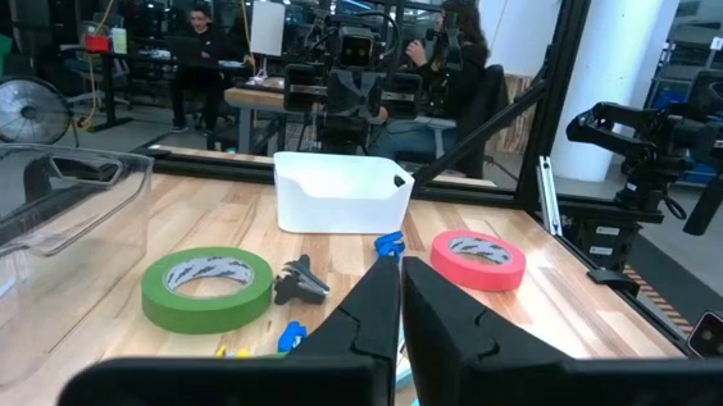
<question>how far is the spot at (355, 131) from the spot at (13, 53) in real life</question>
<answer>Approx. 4.183m.</answer>
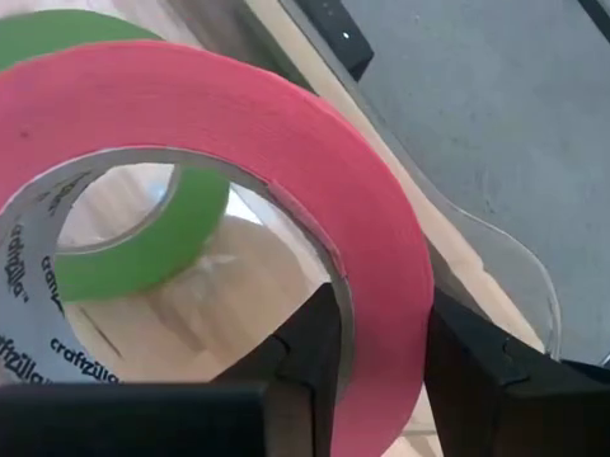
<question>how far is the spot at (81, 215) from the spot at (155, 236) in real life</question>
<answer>Approx. 0.045m.</answer>
